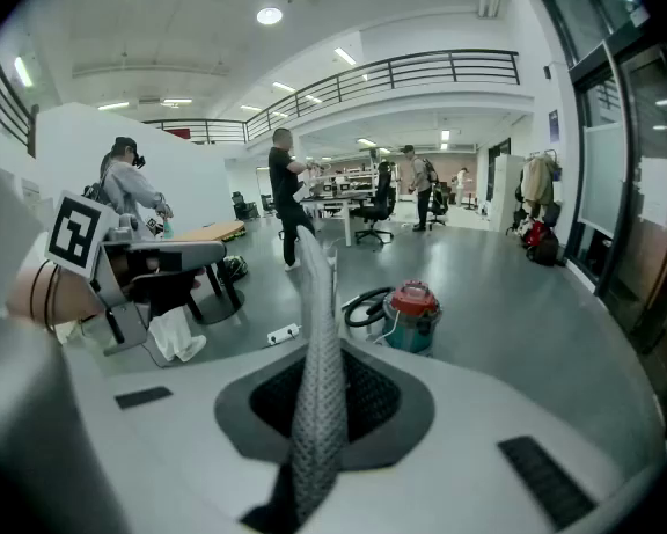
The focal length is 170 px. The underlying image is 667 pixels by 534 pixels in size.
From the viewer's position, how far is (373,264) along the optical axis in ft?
6.88

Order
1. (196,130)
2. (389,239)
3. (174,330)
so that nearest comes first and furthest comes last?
(174,330)
(389,239)
(196,130)

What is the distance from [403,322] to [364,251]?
5.572ft

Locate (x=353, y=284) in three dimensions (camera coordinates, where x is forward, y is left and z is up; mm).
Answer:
(1769, -207, -178)

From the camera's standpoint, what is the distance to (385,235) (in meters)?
3.02

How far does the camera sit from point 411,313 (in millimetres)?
805

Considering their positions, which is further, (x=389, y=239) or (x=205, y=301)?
(x=389, y=239)

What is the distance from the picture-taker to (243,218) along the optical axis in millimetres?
6139

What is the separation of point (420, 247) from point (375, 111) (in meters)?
3.02

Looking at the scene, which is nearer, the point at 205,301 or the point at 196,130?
the point at 205,301

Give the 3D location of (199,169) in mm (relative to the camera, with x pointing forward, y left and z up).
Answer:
(2886, 2933, 2080)

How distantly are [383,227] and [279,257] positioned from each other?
218.3 cm

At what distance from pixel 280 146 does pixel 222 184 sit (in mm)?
3021

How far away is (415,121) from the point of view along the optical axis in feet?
10.42

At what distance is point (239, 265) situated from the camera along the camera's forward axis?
2083 millimetres

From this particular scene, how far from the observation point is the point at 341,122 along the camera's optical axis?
10.745 feet

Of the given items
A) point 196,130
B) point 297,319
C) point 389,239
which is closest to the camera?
point 297,319

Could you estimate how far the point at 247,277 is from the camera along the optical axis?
2.12 metres

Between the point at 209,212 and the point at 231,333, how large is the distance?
3314 mm

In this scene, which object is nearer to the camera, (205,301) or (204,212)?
(205,301)

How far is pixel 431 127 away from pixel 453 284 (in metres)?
4.85

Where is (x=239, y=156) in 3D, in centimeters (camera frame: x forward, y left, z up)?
(497.9, 334.0, 384.1)

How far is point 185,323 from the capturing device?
3.346 feet
